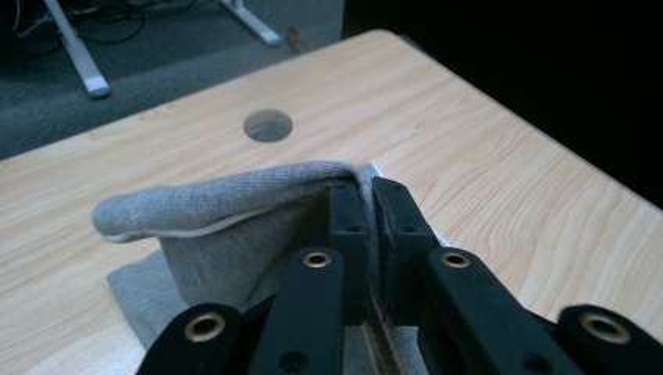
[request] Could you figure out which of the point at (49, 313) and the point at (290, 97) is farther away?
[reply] point at (290, 97)
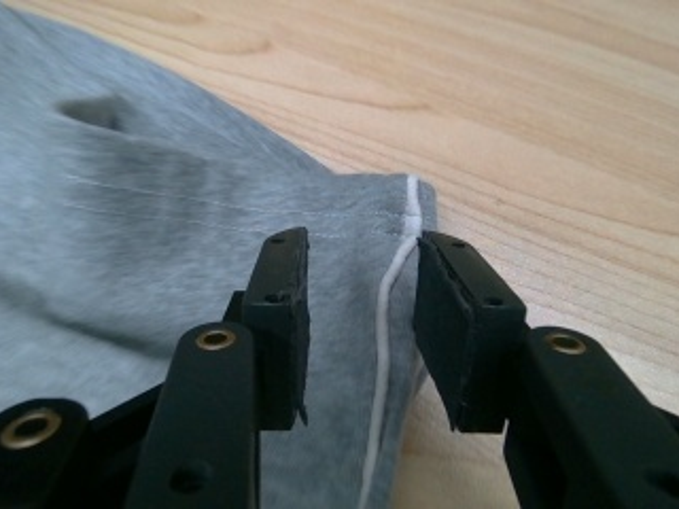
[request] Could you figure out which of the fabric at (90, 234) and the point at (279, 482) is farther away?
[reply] fabric at (90, 234)
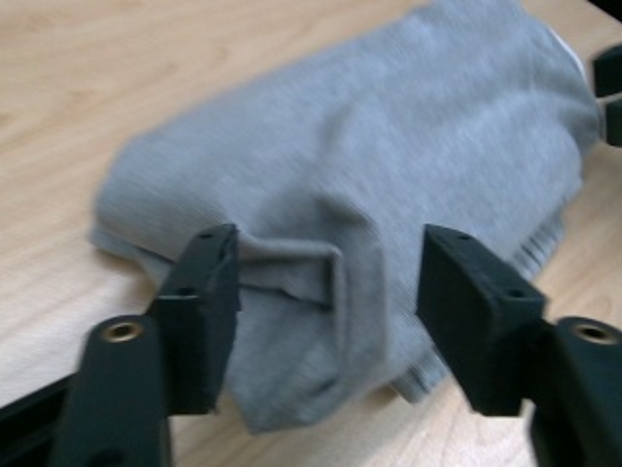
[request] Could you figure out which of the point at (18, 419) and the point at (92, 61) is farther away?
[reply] point at (92, 61)
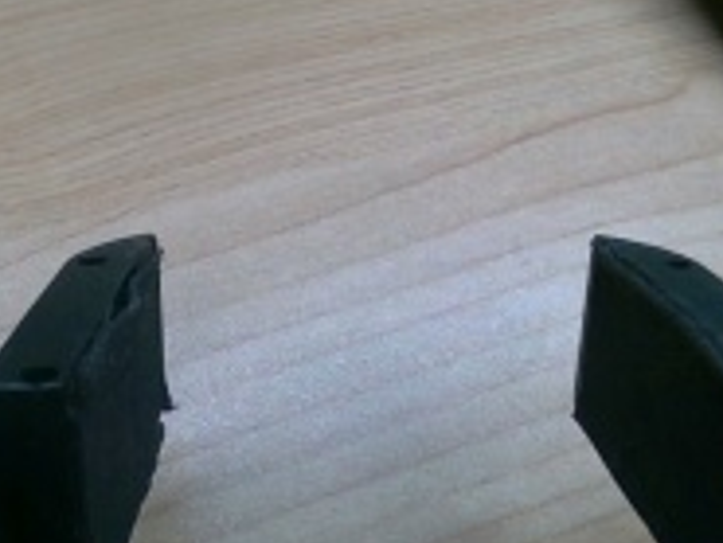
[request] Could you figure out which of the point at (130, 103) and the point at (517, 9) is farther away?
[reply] point at (517, 9)
